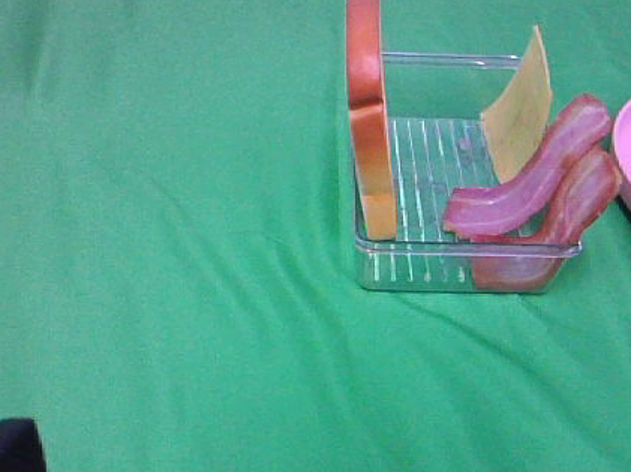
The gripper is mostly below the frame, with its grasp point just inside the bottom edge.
Looking at this frame, how far are the fingertips from the green cloth seen at (308, 468)? No need to be exact. Don't use digits.
Twenty-seven centimetres
